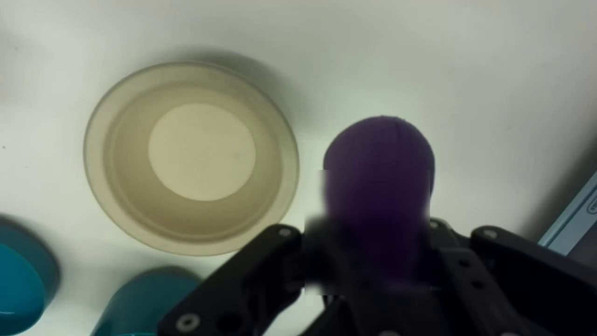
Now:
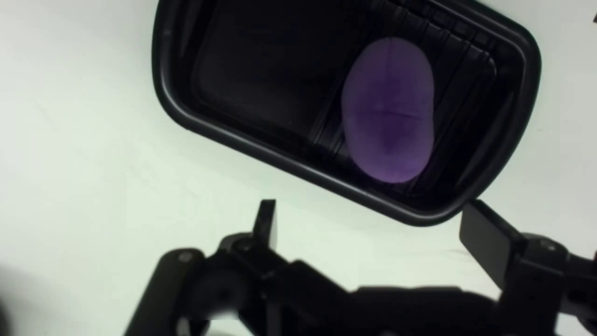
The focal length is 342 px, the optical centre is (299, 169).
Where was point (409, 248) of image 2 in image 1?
out of view
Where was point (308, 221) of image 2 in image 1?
out of view
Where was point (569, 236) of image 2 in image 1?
out of view
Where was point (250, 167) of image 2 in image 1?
out of view
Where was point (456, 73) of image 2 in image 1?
out of view
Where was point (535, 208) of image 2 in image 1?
out of view
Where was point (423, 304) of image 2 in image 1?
on the gripper
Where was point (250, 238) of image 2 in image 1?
on the gripper
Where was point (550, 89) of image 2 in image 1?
out of view
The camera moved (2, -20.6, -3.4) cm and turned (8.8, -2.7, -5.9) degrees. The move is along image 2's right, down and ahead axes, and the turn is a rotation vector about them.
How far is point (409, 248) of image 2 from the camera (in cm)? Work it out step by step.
In image 1: out of view, so can't triangulate
Depth by eye ≈ 29.1 cm
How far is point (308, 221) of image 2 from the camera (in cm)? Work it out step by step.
In image 1: out of view, so can't triangulate
Depth by eye ≈ 28.4 cm
